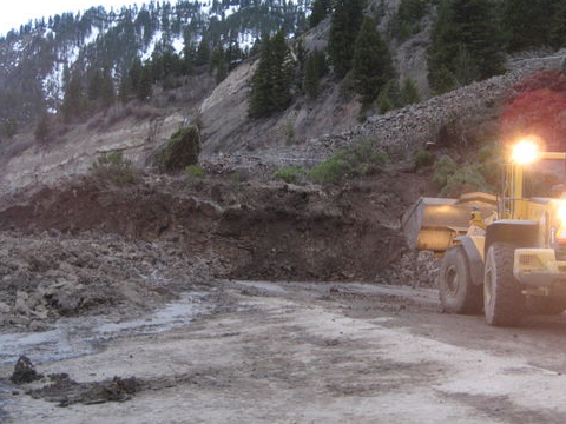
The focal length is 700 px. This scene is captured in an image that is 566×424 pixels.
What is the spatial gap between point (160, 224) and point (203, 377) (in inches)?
560

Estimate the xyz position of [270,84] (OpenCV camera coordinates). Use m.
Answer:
(-1.04, -10.94, 59.97)

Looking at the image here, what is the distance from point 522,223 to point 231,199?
44.2ft

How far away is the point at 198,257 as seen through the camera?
63.4ft

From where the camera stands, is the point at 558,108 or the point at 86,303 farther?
the point at 558,108

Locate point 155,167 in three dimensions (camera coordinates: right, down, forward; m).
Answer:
(-5.34, -1.85, 29.52)

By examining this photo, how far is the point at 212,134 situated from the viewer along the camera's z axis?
62028 mm

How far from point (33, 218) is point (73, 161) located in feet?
166

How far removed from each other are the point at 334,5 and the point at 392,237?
5095cm

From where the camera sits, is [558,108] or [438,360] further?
[558,108]

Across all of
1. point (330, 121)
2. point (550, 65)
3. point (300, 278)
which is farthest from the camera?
point (330, 121)

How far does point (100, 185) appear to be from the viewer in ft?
71.1

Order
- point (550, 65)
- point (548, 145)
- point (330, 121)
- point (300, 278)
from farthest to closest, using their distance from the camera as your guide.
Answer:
point (330, 121) > point (550, 65) > point (548, 145) > point (300, 278)

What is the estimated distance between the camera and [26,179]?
67.8 metres

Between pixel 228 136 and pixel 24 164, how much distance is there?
28106 millimetres

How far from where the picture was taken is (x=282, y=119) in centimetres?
5665

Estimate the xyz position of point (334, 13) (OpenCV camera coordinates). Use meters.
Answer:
(4.72, -18.22, 64.13)

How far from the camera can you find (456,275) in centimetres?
1094

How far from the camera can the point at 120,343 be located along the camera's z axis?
8940mm

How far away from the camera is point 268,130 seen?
55971 millimetres

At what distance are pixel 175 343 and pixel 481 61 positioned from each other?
37864mm

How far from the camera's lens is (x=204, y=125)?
66.9m

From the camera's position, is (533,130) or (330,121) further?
(330,121)
